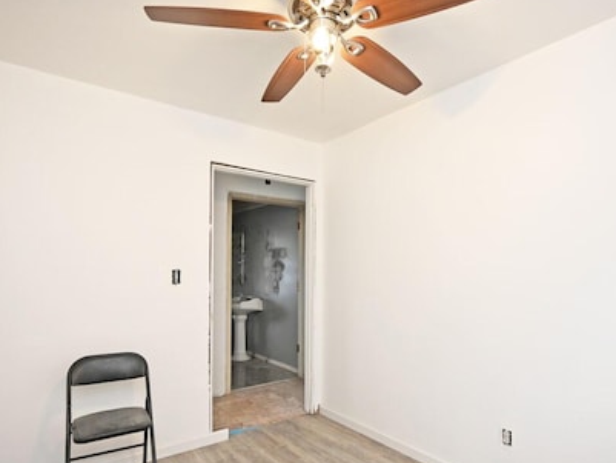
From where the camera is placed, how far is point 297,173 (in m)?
3.55

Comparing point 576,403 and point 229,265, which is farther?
point 229,265

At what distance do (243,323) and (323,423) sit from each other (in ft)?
7.84

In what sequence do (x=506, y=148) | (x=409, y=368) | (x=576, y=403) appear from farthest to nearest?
(x=409, y=368) → (x=506, y=148) → (x=576, y=403)

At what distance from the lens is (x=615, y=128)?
5.92 ft

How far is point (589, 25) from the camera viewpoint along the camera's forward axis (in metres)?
1.92

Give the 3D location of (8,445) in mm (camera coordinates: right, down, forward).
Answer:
(-1688, 1220, 2185)

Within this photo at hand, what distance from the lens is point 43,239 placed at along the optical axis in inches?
94.8

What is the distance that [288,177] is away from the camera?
3.51 metres

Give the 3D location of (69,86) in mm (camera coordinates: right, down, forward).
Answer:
(-1452, -866, 2585)

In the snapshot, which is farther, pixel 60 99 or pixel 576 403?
pixel 60 99

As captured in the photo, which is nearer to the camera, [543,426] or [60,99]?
[543,426]

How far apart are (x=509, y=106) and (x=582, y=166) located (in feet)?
1.84

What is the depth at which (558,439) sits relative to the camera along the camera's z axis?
6.06 feet

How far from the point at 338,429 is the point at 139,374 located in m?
1.65

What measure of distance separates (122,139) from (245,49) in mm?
1104

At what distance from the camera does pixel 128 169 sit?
2.73 metres

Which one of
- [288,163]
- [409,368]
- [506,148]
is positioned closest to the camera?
[506,148]

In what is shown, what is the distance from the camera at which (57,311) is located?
7.88 feet

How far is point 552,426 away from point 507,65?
1998 millimetres

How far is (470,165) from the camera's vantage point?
95.1 inches

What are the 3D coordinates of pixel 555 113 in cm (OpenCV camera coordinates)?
(130, -61, 204)

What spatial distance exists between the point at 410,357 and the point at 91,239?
227cm
